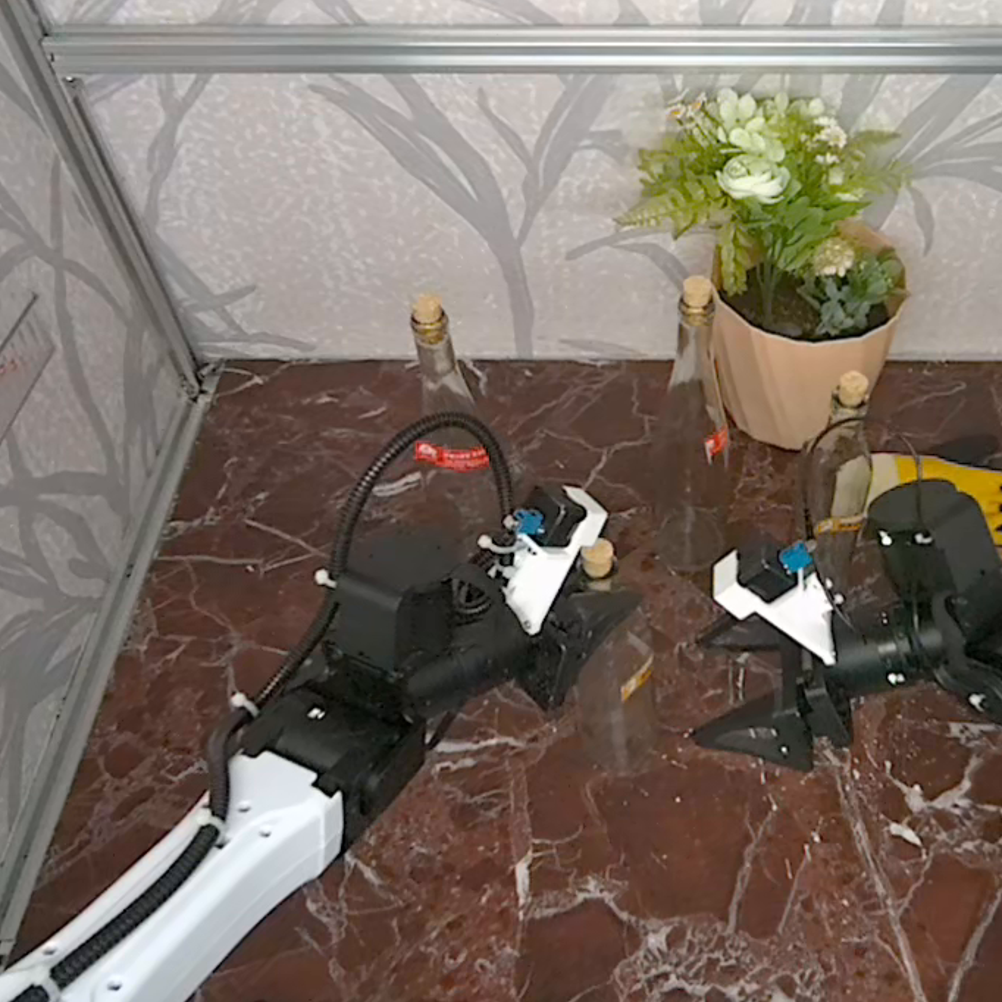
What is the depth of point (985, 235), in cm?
115.6
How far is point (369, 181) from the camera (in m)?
1.091
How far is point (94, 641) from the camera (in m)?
1.065
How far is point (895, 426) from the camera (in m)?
1.177
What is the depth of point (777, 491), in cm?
111.3
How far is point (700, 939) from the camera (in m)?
0.837
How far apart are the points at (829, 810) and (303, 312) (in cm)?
77.5
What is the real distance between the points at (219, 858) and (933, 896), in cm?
57.6
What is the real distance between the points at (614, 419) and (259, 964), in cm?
62.6
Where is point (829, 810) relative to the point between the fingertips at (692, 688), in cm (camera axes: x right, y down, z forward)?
12.0, 13.6, 15.6
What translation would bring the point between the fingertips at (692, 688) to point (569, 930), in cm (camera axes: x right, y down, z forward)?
-9.3, 21.0, 9.5
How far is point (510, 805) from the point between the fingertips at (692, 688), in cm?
25.2
